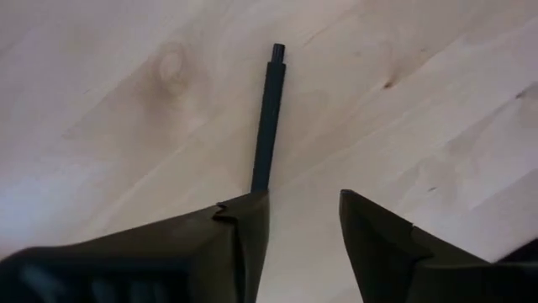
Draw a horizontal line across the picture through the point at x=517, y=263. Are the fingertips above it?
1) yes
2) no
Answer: 1
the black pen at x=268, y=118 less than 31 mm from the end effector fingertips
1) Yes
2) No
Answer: 2
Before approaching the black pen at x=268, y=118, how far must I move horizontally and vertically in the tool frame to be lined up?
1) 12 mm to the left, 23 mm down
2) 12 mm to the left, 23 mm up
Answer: 2
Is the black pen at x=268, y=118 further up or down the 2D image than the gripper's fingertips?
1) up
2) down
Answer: 1
